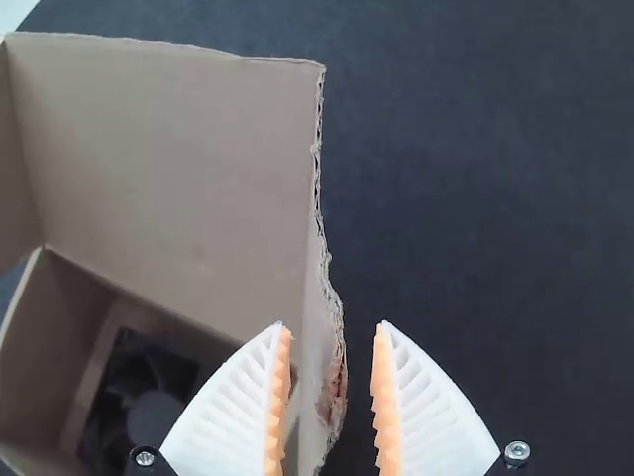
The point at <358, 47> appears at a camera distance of 398 mm.
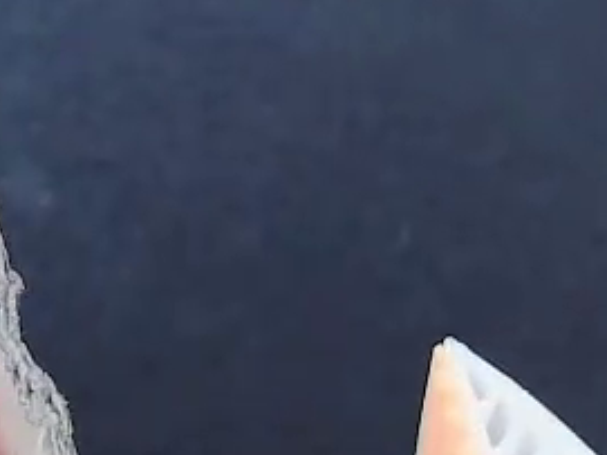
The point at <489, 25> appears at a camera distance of 333 mm.
